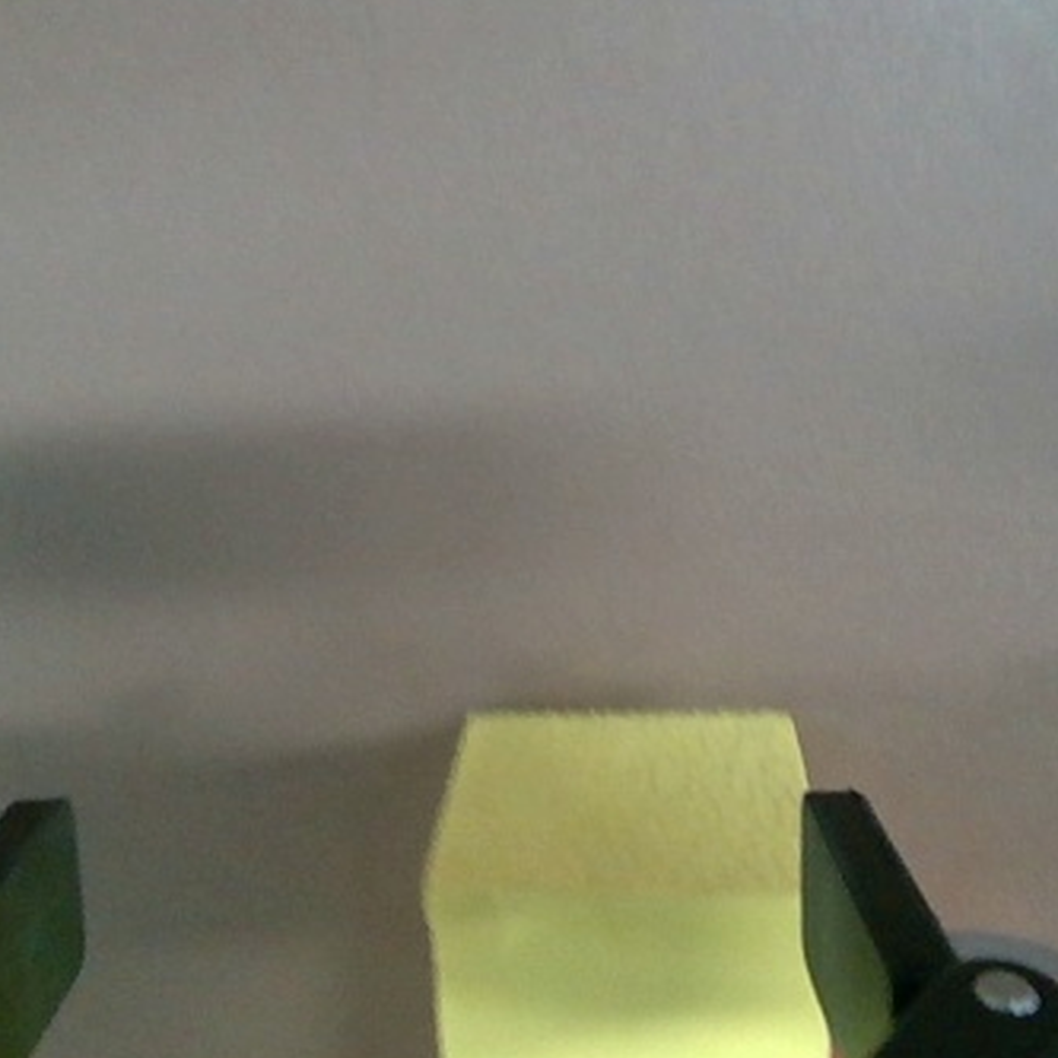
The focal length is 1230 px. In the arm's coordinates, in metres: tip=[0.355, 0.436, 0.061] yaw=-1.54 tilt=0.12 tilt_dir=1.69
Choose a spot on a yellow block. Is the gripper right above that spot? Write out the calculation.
Yellow block: at (617, 919)
Going straight down, the gripper lands at: (504, 644)
Gap right in the picture ≈ 0.022 m
Gap up in the picture ≈ -0.018 m
Picture right, in the arm's axes = (cos(yaw), sin(yaw)) = (cos(-1.54), sin(-1.54)) = (0.031, -1.000)
Picture up, in the arm's axes = (-sin(yaw), cos(yaw)) = (1.000, 0.031)
Move = gap right × picture right + gap up × picture up = 0.022 × (0.031, -1.000) + (-0.018) × (1.000, 0.031) = (-0.017, -0.023) m
Goal = tip + move = (0.355, 0.436) + (-0.017, -0.023) = (0.338, 0.413) m
Length of the move = √((-0.017)² + (-0.023)²) = 0.029 m
Lined up (within 0.02 m)? 0.029 ≥ 0.02, so no
